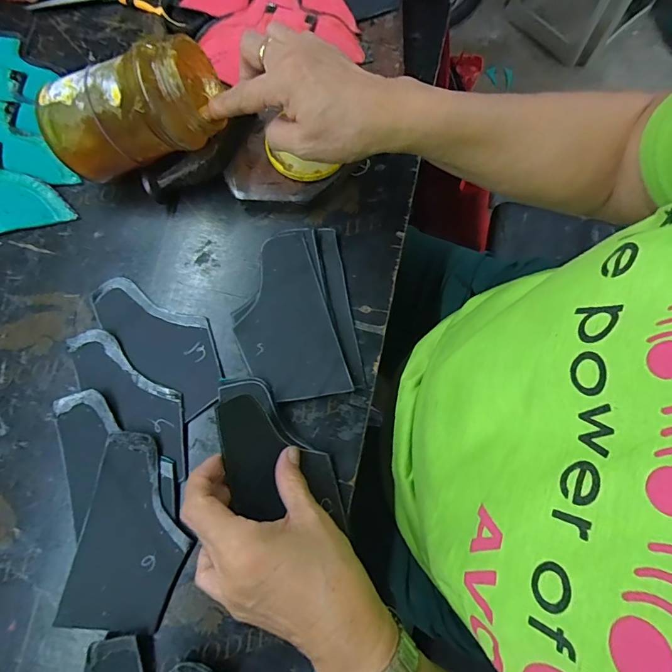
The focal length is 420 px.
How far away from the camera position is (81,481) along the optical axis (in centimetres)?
31.7

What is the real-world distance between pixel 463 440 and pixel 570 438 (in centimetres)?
7.5

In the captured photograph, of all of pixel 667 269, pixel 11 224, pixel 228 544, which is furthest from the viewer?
pixel 11 224

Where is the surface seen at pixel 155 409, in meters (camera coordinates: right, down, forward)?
(-0.144, 0.059, 0.332)

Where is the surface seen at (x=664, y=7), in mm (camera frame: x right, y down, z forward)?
(1002, -1004, 1268)

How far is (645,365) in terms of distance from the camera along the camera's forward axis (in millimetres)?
173

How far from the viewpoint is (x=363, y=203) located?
379 mm

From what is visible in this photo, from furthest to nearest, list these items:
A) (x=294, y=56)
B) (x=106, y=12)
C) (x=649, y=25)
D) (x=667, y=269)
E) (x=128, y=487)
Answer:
(x=649, y=25), (x=106, y=12), (x=128, y=487), (x=294, y=56), (x=667, y=269)

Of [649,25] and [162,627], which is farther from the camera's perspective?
[649,25]

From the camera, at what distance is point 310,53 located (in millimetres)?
287

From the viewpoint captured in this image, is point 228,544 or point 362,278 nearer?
point 228,544

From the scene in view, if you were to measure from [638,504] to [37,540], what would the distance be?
39.0cm

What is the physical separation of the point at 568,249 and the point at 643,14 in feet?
3.833

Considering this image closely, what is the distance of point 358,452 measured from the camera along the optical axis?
334 mm

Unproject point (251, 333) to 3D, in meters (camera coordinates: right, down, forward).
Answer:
(-0.069, -0.002, 0.341)

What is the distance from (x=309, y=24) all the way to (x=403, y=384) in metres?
0.338

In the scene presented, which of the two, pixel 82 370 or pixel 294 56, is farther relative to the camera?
pixel 82 370

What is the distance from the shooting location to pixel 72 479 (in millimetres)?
320

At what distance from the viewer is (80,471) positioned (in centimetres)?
31.9

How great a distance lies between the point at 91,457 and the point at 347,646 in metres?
0.226

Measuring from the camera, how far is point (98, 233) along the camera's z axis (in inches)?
14.72

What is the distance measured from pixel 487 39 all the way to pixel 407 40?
3.708 ft

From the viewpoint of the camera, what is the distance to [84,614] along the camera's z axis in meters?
0.302
